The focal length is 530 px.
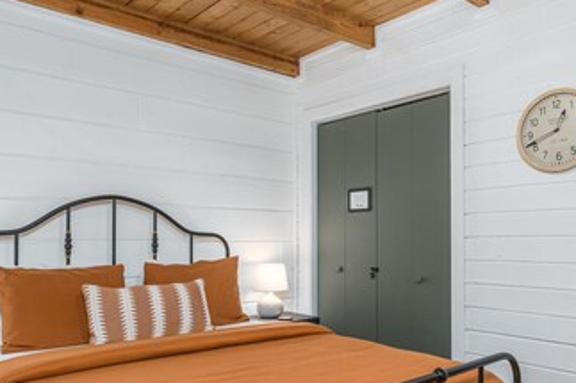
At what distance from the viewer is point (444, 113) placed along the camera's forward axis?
3322 mm

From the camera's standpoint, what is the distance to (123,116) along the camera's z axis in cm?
346

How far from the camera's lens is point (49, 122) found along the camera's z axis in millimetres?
3176

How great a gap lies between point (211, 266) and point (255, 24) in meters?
1.68

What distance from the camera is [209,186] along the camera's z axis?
383cm

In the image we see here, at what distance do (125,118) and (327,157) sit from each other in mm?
1521

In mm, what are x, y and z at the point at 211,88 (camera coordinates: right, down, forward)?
(-542, -724, 3918)

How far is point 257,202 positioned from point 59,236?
57.8 inches

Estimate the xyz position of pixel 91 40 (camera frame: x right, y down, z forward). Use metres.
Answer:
(-1.19, -0.91, 3.39)

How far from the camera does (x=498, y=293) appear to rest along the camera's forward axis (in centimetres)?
288

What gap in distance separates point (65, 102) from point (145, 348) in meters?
1.70

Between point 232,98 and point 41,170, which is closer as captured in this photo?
point 41,170

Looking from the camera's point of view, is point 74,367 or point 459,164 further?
point 459,164

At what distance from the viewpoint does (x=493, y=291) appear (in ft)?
9.54

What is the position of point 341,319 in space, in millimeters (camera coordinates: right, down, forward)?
(408, 975, 3898)

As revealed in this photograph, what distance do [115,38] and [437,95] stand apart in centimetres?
206

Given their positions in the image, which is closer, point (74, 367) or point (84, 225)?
point (74, 367)

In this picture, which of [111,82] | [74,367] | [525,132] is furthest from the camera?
[111,82]

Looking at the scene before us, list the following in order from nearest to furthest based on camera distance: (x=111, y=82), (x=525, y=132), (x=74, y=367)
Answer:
1. (x=74, y=367)
2. (x=525, y=132)
3. (x=111, y=82)

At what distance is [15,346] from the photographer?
245 centimetres

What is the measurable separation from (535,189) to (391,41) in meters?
1.46

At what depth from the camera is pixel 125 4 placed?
11.4 ft

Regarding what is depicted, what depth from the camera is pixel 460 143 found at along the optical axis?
10.3 feet
